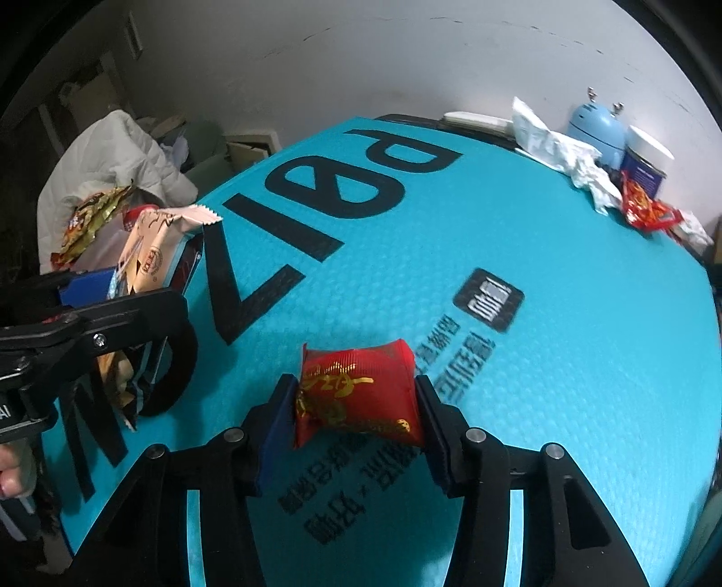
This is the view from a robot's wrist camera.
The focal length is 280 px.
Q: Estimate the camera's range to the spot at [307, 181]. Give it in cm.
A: I'd estimate 26.7cm.
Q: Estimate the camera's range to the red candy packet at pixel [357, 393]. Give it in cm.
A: I'd estimate 9.4cm.
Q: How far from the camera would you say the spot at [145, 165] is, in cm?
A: About 42.2cm from the camera.
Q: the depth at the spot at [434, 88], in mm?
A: It's 339mm away.
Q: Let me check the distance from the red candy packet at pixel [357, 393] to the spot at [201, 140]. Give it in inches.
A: roughly 45.9in
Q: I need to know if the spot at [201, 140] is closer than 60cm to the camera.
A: no
